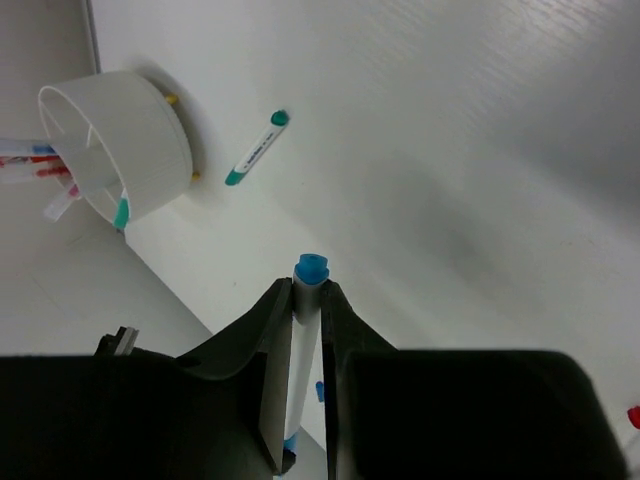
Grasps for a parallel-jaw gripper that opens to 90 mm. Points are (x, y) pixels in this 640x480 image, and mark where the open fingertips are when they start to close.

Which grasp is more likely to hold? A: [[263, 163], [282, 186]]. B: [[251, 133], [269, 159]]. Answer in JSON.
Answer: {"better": "B", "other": "misses"}

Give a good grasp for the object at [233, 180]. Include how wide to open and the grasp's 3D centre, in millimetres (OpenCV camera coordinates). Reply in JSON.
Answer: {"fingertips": [[234, 133], [273, 175]], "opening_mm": 55, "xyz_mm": [-65, -80, 364]}

